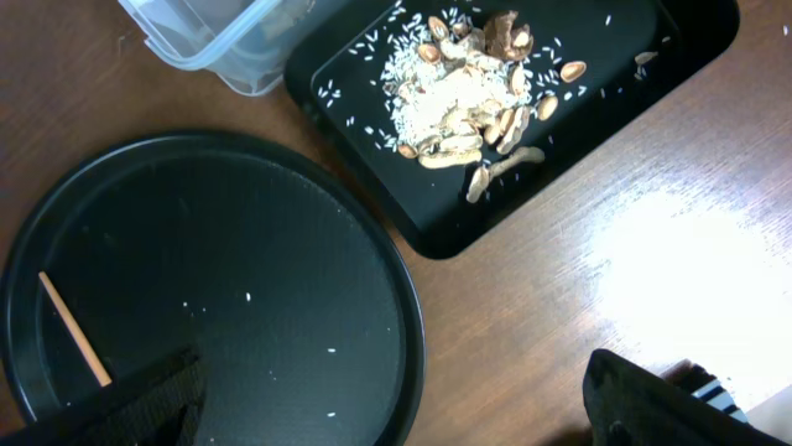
Operator: Tool tip moves 18 cm along its heading. Still short of the black rectangular tray @ 683,29 afterwards?
Options: No | Yes
Robot: Yes
Operator: How far should the hand move laterally to line up with the black rectangular tray @ 683,29?
Options: right by 21.5 cm | left by 21.5 cm
Robot: right by 21.5 cm
